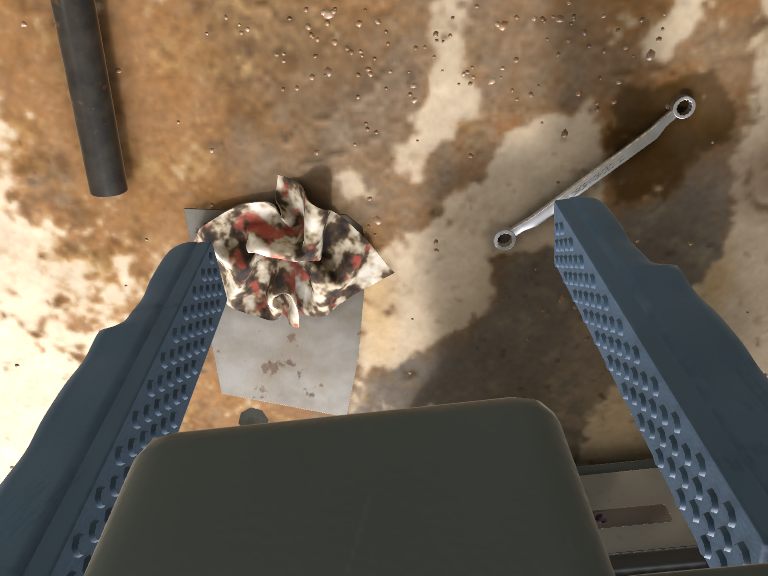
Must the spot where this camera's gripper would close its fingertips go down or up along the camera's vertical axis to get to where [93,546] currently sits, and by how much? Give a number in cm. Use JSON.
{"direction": "down", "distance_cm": 4.4}

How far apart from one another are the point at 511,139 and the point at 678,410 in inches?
22.89

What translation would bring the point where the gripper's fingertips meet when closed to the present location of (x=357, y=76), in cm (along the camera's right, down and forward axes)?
(-2.4, -18.0, 45.2)

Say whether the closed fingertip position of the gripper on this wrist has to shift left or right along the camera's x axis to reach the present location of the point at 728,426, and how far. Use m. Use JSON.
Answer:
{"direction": "right", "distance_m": 0.044}

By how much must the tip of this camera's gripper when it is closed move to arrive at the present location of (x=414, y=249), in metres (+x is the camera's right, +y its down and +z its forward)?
(0.031, -0.030, 0.536)

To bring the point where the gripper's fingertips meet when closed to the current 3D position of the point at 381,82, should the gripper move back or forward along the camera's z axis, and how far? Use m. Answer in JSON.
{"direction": "forward", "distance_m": 0.456}

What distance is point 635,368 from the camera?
11.4 cm

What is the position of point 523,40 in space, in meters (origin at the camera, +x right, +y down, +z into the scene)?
(0.122, -0.217, 0.608)

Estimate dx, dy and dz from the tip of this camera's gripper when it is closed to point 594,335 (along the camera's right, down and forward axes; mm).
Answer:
(41, 18, -33)

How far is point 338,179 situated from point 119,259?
240 mm

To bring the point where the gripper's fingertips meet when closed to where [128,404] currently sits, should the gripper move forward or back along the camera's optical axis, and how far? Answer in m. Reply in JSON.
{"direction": "back", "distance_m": 0.057}

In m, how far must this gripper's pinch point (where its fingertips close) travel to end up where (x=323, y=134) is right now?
0.50

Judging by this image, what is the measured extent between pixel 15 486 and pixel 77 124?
1.909 feet

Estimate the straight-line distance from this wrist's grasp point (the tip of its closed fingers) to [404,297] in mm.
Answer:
564

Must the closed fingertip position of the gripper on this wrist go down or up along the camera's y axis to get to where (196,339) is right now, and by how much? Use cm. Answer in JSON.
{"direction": "down", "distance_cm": 2.0}

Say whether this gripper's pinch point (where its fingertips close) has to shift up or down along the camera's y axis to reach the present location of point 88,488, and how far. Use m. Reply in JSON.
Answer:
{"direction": "down", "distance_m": 0.036}

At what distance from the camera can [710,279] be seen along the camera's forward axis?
72.6 centimetres

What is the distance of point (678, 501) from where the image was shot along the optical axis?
9.8 centimetres

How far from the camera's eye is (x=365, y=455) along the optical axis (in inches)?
1.83

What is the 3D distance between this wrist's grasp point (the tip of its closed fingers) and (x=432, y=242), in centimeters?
53.6
